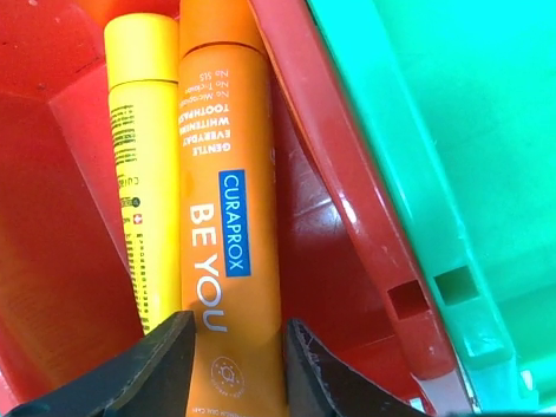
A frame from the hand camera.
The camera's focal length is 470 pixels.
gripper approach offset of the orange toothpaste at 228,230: 10 millimetres
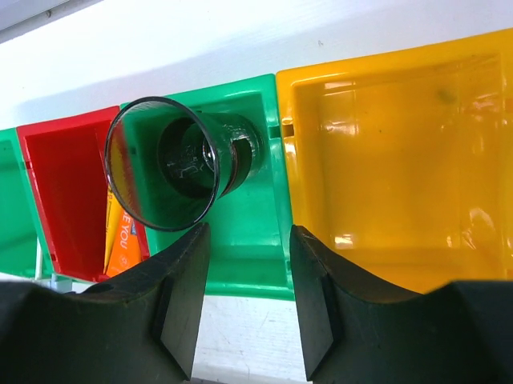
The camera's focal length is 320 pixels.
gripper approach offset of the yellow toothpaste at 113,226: 94 millimetres
